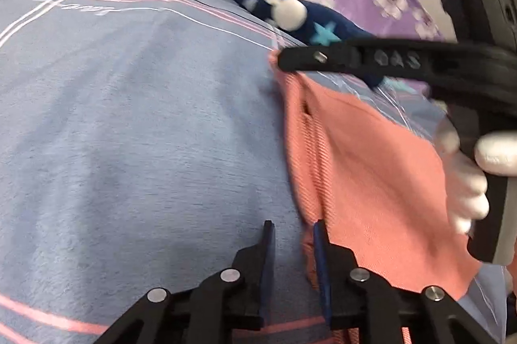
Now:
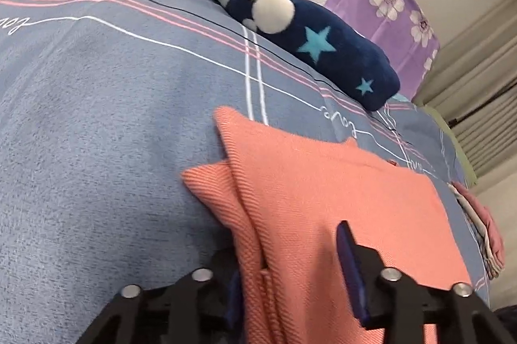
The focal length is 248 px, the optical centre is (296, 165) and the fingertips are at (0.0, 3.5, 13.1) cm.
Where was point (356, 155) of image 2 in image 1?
[360, 104]
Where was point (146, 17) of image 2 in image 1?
[204, 13]
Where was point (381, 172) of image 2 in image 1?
[382, 122]
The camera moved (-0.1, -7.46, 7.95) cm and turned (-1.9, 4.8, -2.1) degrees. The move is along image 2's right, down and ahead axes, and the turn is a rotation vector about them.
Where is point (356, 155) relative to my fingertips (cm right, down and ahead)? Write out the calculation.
Same point in image 1: (360, 104)
Lens distortion: small
Corrected for the turn = (360, 104) rotated by (1.9, -4.8, 2.1) degrees = (341, 98)
Shift in y = 98 - 155 = -57 px
Pixels from centre = 98 - 165 = -67 px
Depth = (focal length * move down - pixels from centre * move ahead) / shift = (248 * (-7.46) - (-67) * 7.95) / (-57) = (-1850.08 - (-532.65)) / (-57) = -1317.43 / (-57) = 23.1 cm
Right of the camera = (x - centre x) * depth / focal length = (356 - 296) * 23.1 / 248 = 5.6 cm
Down from the camera = (y - centre y) * depth / focal length = (155 - 165) * 23.1 / 248 = -0.9 cm
From the fingertips = (right, down, depth) - fingertips = (5.6, -0.9, 23.1) - (0.0, 3.5, 13.1) = (5.6, -4.4, 10.0) cm
Between the fingers? no
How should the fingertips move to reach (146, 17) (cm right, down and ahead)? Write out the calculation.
Same point in image 1: (204, 13)
Lens distortion: too large to triangulate
Estimated depth: about 14.5 cm
Right of the camera: about -12.1 cm
Down from the camera: about -11.9 cm
From the fingertips = (right, down, depth) - fingertips = (-12.1, -11.9, 14.5) - (0.0, 3.5, 13.1) = (-12.1, -15.4, 1.4) cm
Between the fingers? no
